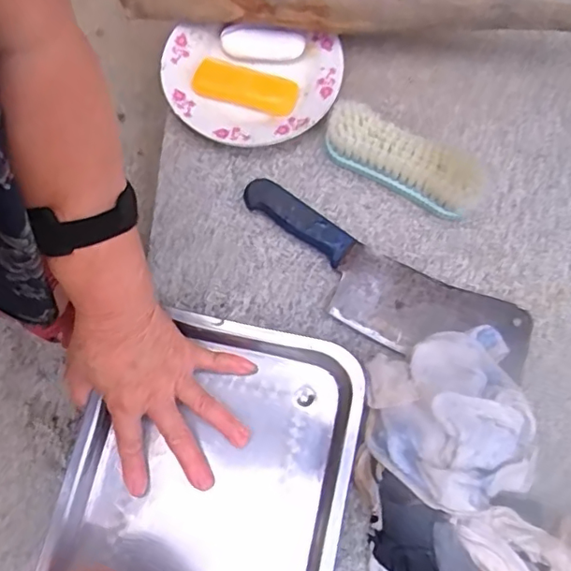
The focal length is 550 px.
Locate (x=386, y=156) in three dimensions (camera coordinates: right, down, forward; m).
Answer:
(0.090, -0.115, 0.489)

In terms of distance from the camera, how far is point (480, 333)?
45.4 centimetres

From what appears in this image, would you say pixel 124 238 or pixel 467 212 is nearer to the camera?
pixel 124 238

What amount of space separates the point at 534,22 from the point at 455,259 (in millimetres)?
226

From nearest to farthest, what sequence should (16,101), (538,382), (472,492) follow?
1. (16,101)
2. (472,492)
3. (538,382)

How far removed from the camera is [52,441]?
528mm

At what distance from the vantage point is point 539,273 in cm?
49.4

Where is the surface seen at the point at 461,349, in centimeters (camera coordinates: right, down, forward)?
(14.3, 5.2, 44.3)

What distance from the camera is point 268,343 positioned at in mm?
464

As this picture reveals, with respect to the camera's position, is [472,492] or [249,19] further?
[249,19]

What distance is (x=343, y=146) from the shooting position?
49.9 centimetres

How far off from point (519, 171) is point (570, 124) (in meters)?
0.091

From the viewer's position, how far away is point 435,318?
0.475 meters

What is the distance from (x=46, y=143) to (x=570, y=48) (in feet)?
1.705

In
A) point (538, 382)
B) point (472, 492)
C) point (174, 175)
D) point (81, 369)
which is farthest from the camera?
point (174, 175)

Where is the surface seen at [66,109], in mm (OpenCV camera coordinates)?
(-124, -100, 310)

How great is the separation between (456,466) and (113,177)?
12.00 inches

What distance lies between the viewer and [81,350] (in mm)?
411

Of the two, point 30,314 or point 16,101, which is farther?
point 30,314

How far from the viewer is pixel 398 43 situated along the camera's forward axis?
0.556 metres

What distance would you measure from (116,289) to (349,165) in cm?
24.7

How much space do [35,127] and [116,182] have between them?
64mm

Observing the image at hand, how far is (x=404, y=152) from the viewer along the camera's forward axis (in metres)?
0.481
